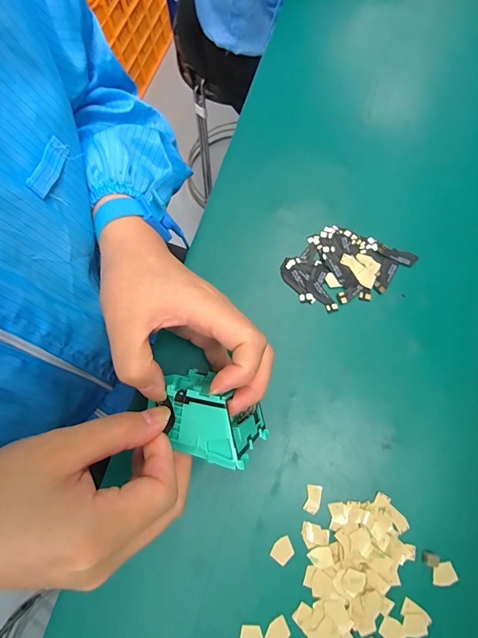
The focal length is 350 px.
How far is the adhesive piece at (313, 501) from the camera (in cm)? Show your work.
Opposite edges: (316, 485), (310, 514)
Actual size ~ 2.3 cm
Size in pixels = sqrt((316 - 310)**2 + (514 - 485)**2) = 30 px
Depth = focal length * actual size / size in pixels = 350 * 2.3 / 30 = 26.8 cm
